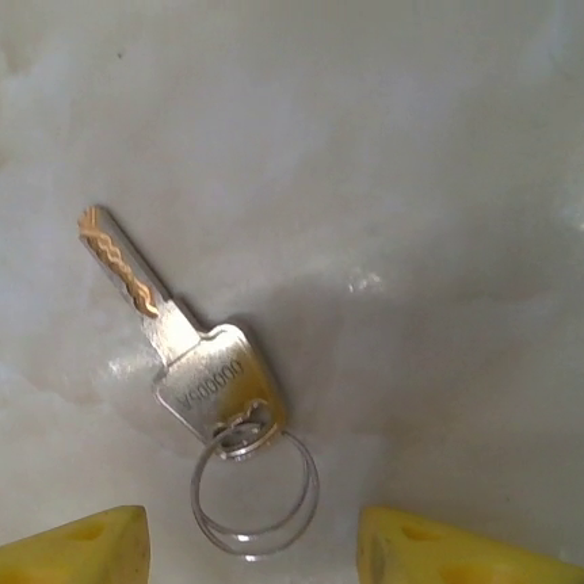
the key forward offset from the gripper tips along the gripper's pointing direction:
1.5 cm.
jaw alignment to the key:
Left: 0.7 cm, then up: 2.1 cm.
